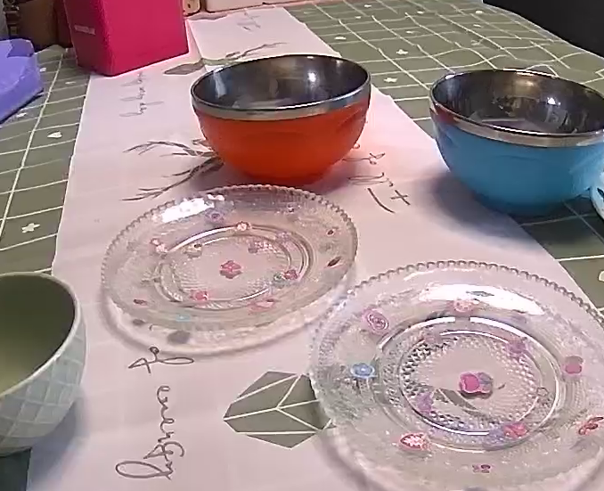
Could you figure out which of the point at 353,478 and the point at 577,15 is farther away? the point at 577,15
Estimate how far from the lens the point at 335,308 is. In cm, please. 35.0cm
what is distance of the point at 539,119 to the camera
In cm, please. 45.0cm
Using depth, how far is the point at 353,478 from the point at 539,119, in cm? 30.8cm
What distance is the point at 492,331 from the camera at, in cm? 32.7cm
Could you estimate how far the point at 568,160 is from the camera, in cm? 37.7cm
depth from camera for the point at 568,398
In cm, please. 28.3cm
